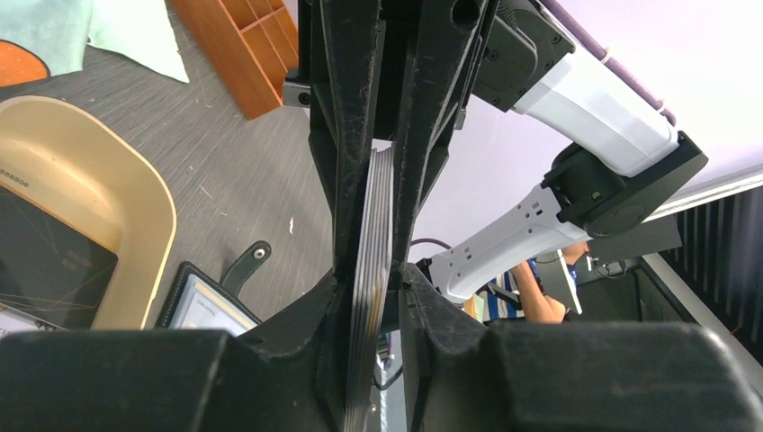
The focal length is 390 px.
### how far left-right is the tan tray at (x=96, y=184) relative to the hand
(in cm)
Left: 17.4 cm

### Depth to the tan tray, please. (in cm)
23.8 cm

